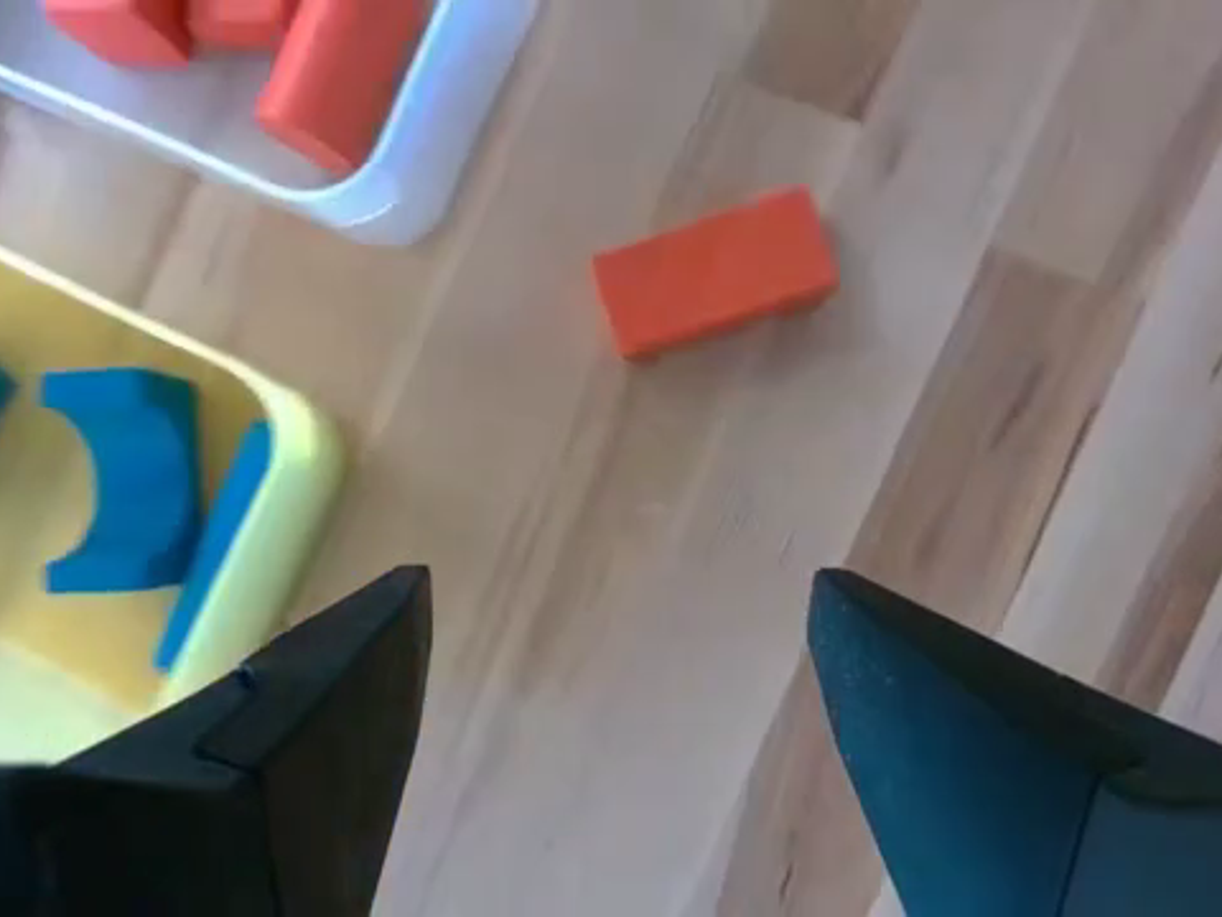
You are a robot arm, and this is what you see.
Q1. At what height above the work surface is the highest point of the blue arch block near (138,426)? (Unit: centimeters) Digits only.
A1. 2.7

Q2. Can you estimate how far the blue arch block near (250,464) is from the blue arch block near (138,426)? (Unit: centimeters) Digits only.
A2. 3.5

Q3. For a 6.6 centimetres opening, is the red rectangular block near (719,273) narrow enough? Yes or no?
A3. yes

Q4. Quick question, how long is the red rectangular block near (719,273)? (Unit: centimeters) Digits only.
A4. 6.0

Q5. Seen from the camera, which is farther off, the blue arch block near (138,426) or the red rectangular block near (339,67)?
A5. blue arch block

